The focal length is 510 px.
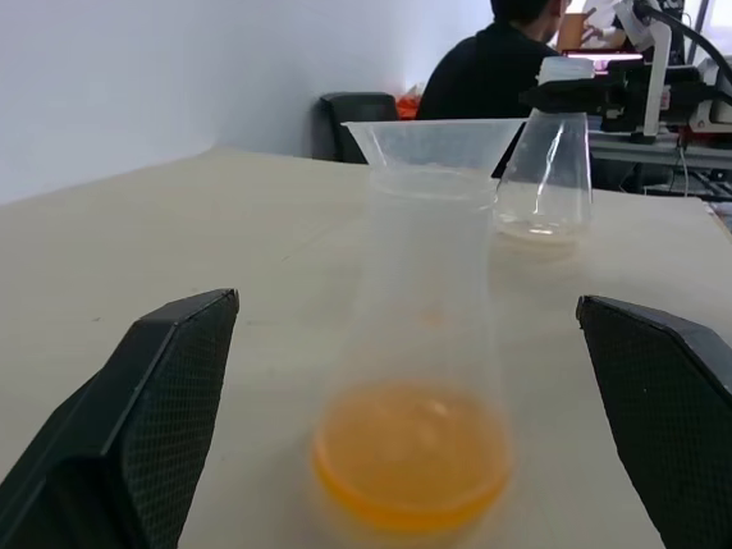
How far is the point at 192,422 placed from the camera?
7.5 centimetres

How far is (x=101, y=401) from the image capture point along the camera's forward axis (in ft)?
0.20

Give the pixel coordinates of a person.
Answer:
(502, 58)

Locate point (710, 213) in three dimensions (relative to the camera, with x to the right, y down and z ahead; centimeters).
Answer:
(41.7, -7.5, 59.8)

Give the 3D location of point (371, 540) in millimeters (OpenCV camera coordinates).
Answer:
(2, 101, 189)

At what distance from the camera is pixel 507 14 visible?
95.9cm

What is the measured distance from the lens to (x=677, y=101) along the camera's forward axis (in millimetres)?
366

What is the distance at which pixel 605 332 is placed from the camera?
0.09 m

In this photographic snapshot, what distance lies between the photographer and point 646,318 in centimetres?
7.9

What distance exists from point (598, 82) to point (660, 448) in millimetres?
374

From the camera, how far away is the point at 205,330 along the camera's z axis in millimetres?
82

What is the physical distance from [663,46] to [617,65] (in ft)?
0.10

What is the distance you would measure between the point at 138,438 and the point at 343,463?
0.17 m

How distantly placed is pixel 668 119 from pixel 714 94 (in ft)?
0.11

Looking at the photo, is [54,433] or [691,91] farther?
[691,91]

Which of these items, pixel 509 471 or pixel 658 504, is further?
pixel 509 471

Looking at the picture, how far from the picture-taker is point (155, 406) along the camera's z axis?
64 millimetres

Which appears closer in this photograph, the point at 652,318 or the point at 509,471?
the point at 652,318
